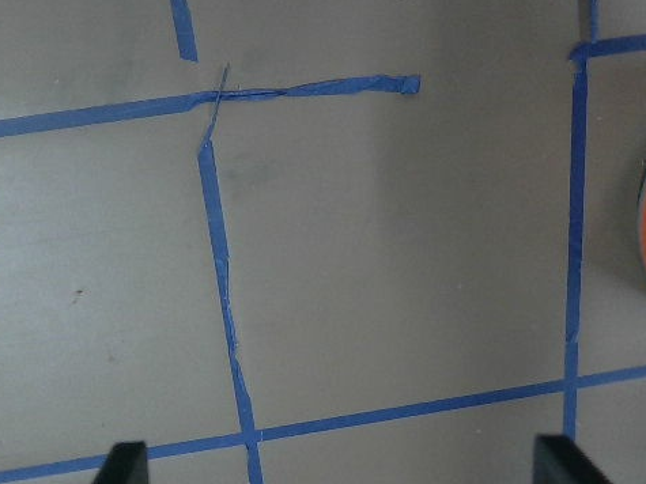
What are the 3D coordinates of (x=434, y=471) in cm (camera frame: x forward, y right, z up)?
(48.6, 8.4, -17.3)

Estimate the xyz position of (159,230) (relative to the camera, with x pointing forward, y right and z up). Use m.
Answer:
(0.392, -0.103, 0.007)

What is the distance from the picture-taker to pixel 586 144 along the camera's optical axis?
0.416 meters

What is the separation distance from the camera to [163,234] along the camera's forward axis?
0.393m

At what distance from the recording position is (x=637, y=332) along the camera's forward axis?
0.471 metres

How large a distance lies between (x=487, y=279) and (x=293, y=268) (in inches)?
5.28

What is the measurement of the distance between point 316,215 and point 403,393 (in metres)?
0.150

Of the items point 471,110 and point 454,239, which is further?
point 454,239

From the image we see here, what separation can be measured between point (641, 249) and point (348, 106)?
0.221m

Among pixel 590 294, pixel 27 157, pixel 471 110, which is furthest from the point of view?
pixel 590 294

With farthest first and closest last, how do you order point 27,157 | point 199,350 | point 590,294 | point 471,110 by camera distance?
point 590,294, point 199,350, point 471,110, point 27,157

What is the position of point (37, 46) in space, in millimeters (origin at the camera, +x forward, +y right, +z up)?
(346, -162, 110)

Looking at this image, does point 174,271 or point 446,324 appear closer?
point 174,271

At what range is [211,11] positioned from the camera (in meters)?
0.354

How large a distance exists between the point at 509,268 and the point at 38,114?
31.7cm

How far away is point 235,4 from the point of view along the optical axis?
35.5 centimetres

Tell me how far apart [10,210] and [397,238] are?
0.244 m

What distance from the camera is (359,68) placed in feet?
1.240

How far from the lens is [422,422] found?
1.540 ft

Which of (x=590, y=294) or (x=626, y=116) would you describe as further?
(x=590, y=294)

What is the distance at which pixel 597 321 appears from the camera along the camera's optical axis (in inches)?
18.21

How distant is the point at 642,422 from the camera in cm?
50.0

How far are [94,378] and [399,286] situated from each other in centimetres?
21.4
